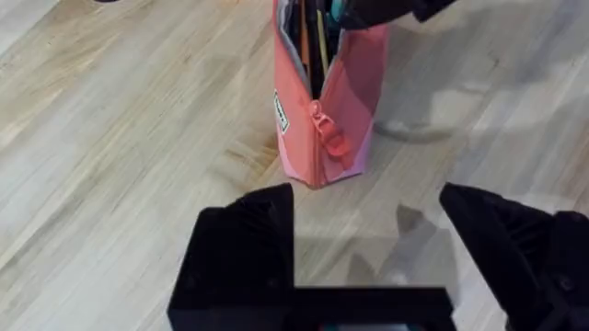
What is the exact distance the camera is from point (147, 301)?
29.6 centimetres

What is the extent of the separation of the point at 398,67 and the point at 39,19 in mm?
406

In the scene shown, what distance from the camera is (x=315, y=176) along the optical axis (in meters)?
0.278

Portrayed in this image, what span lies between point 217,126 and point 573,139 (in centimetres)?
34.9

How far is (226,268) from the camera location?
0.362 feet

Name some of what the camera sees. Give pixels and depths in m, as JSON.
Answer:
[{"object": "small white label", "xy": [282, 111], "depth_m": 0.289}, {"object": "bag", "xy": [333, 101], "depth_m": 0.242}]

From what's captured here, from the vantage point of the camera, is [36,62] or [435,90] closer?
[435,90]

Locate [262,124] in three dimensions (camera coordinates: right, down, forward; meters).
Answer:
(-0.029, -0.045, 0.338)

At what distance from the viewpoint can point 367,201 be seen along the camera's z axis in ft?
1.029

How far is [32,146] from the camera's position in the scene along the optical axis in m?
0.340

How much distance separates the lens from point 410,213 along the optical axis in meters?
0.309

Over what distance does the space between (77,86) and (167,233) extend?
190 mm

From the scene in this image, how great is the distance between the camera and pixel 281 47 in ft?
0.828

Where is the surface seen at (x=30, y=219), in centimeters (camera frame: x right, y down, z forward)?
(-24.9, 4.8, 31.9)

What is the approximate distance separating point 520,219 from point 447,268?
0.127m

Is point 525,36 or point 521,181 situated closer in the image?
point 521,181

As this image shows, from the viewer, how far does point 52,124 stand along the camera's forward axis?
345mm

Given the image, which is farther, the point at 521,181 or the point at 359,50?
the point at 521,181
